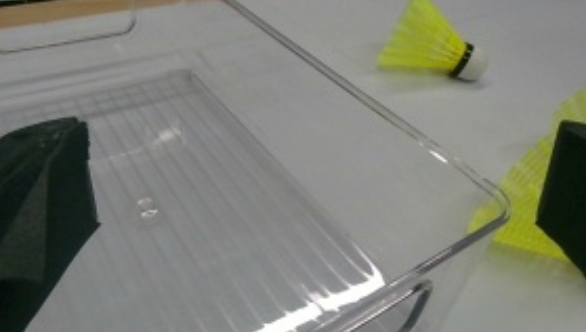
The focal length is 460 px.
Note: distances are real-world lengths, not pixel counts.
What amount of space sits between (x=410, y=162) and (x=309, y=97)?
2.56 inches

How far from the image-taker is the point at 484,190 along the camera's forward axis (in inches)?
5.81

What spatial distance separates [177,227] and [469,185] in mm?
137

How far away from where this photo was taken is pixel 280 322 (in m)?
0.19

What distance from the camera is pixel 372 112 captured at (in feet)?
0.60

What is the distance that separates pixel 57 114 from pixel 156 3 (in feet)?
0.31

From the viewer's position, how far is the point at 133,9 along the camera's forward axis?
29.2 cm

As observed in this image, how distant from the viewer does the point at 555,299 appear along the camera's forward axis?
8.25 inches

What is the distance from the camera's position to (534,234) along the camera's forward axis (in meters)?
0.22

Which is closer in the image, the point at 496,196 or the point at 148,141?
the point at 496,196

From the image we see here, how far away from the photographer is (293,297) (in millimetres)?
198

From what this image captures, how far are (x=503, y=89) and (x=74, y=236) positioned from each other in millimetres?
362

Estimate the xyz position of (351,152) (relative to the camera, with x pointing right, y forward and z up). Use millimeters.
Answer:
(26, 198, 6)

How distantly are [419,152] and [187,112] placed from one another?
17.8cm

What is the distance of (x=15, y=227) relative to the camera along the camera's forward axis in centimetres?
6.5

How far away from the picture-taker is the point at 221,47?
28.0 cm

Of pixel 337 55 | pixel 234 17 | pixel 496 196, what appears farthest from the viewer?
pixel 337 55

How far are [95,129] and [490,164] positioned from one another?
24.5 centimetres

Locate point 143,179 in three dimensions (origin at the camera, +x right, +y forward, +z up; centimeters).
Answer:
(-8.0, 24.6, -0.7)

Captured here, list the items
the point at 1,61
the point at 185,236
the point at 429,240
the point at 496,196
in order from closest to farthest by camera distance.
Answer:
1. the point at 496,196
2. the point at 429,240
3. the point at 185,236
4. the point at 1,61

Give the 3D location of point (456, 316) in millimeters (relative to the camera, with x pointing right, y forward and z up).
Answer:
(71, 198, -65)

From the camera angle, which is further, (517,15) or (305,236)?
(517,15)

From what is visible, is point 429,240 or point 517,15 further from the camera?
point 517,15
